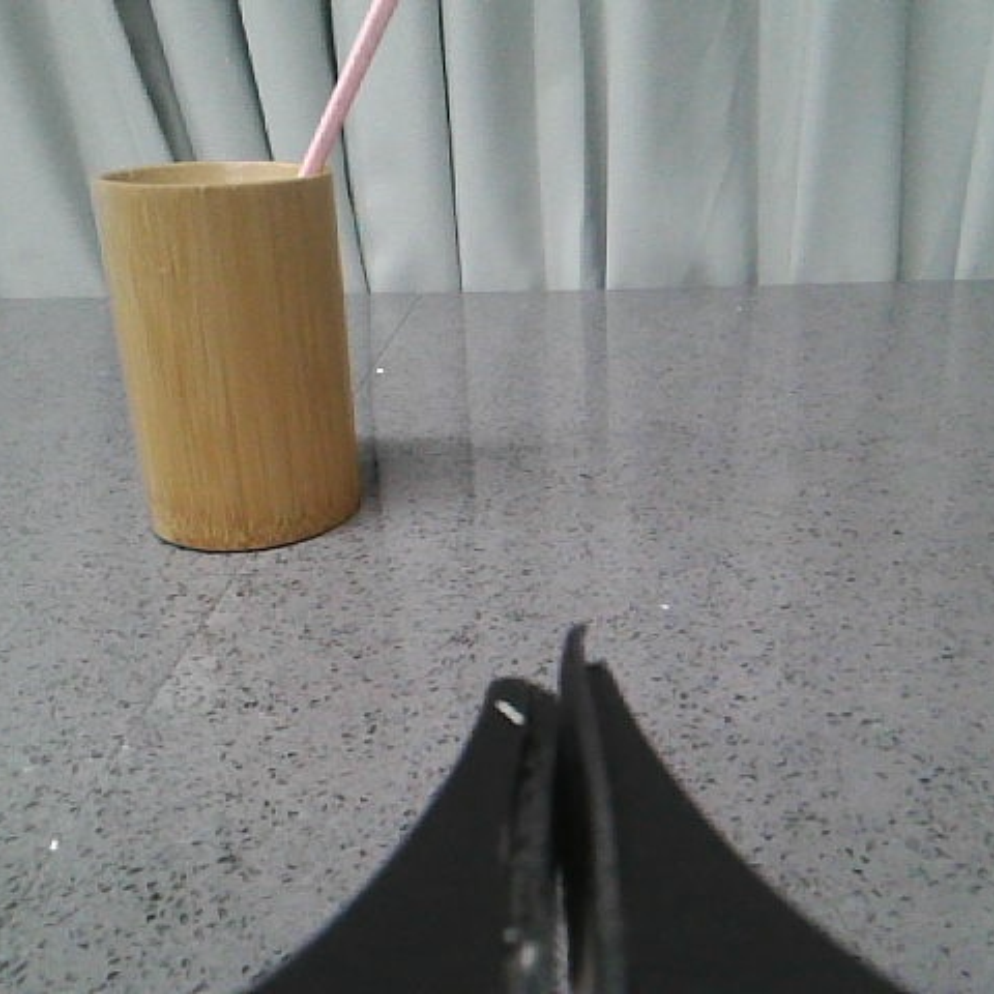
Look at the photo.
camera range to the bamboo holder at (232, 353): 35 cm
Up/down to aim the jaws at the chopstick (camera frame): up
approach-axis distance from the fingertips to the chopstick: 29 cm
